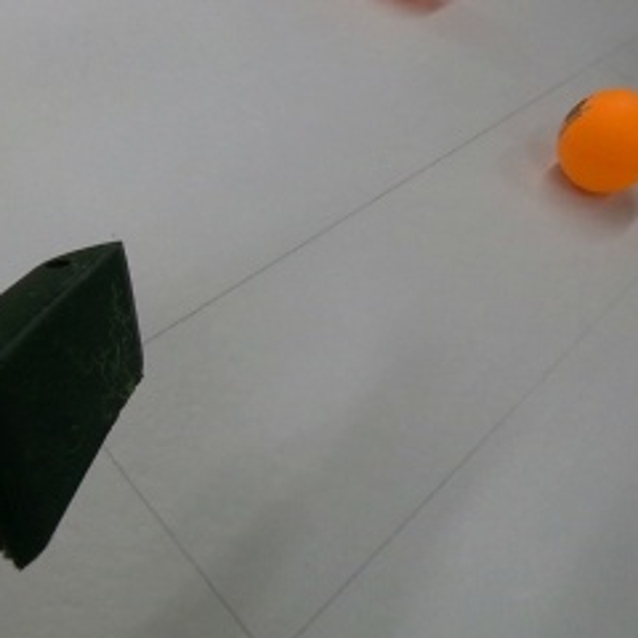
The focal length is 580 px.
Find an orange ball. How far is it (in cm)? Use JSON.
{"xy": [610, 136], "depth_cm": 21.7}
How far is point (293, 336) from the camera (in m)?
0.184
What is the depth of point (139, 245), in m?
0.198
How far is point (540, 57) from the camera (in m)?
0.306
